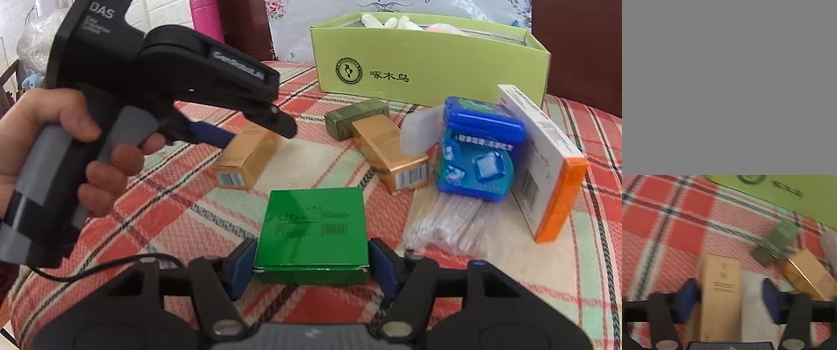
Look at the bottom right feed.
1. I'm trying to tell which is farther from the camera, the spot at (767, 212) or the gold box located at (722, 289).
The spot at (767, 212)
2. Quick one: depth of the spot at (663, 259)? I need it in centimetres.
17.9 centimetres
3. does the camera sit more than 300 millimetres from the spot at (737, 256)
No
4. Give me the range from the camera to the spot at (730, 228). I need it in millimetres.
224 millimetres
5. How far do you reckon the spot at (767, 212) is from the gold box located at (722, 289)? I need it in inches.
6.0 inches
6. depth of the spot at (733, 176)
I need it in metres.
0.243 metres
